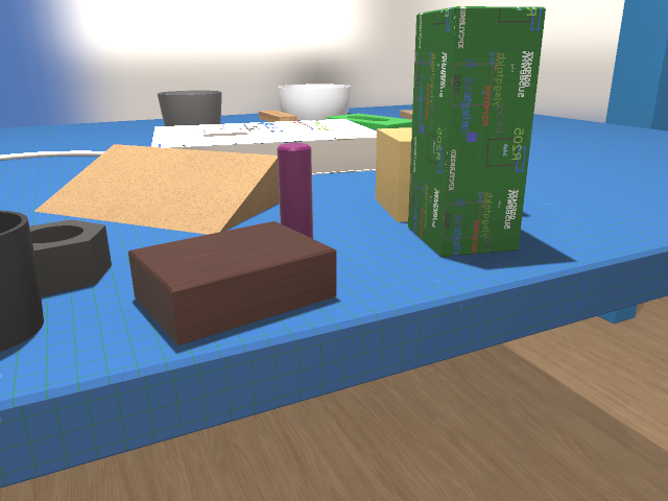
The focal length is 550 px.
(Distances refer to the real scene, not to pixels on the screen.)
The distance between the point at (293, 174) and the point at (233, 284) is 8.6 cm.
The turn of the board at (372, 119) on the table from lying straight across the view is 50°.
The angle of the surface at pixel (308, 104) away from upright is 6°.
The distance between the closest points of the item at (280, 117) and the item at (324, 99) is 0.8 cm.
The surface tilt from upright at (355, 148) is 0°.
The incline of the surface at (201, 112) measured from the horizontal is 83°.
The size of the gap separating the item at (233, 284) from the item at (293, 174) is 1.7 cm.
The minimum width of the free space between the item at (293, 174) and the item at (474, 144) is 5.7 cm.
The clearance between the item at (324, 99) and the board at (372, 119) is 1.9 cm.
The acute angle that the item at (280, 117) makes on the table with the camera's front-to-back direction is 26°.
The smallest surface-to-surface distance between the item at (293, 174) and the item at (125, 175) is 4.1 cm.
